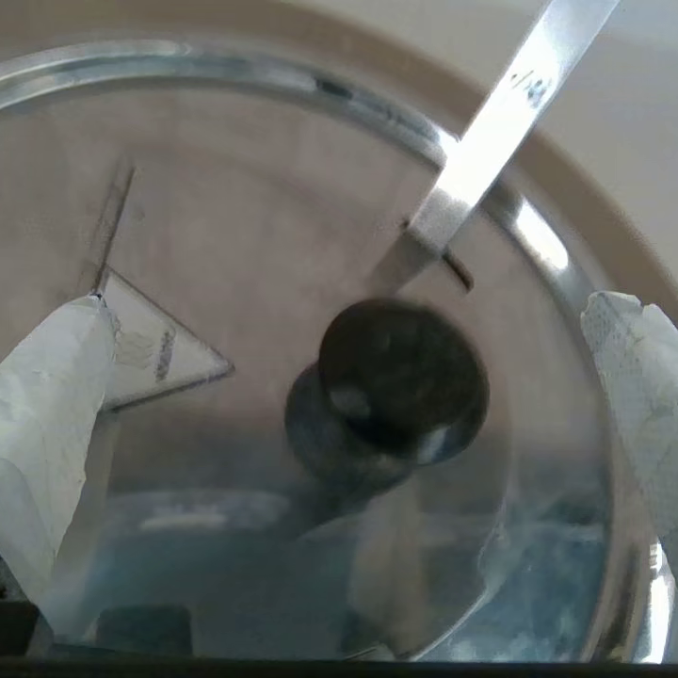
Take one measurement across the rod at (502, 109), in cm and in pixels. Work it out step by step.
Physical size ≈ 1.6 cm
Endpoints: (486, 98), (531, 130)
Apparent size = √((531 - 486)² + (130 - 98)²) = 55 px
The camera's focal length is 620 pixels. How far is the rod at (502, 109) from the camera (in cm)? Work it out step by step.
Distance = focal length · physical size / apparent size = 620 · 1.6 / 55 = 18.0 cm
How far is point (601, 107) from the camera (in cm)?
27.8
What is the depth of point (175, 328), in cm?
16.6
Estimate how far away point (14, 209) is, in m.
0.17
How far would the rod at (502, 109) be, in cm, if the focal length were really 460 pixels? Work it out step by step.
Distance = focal length · physical size / apparent size = 460 · 1.6 / 55 = 13.4 cm
